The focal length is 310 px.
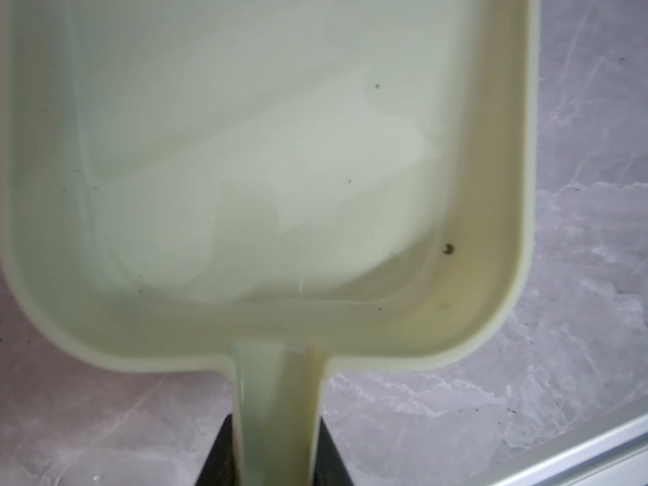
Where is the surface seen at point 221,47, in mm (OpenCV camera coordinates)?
(-30, -52, 88)

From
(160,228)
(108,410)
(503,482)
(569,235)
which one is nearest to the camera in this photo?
(160,228)

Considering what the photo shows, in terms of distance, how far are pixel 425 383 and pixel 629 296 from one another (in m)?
0.092

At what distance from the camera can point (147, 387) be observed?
11.9 cm

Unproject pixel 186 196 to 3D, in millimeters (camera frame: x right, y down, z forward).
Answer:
(-41, -13, 88)

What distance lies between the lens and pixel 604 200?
0.144m

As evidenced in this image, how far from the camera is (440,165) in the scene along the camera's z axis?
0.097 meters

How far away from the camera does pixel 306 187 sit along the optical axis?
9.3cm

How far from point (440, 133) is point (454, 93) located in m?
0.011

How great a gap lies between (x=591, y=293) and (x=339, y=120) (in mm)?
133

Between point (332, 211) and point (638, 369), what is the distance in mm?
166

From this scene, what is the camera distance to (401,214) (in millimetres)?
96

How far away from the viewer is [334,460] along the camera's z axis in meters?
0.077

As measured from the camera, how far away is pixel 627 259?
0.497 feet

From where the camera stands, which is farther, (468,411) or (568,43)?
(468,411)

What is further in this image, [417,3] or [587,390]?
[587,390]

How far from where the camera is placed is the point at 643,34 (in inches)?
5.24

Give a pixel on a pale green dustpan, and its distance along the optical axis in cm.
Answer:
(262, 147), 9.1 cm
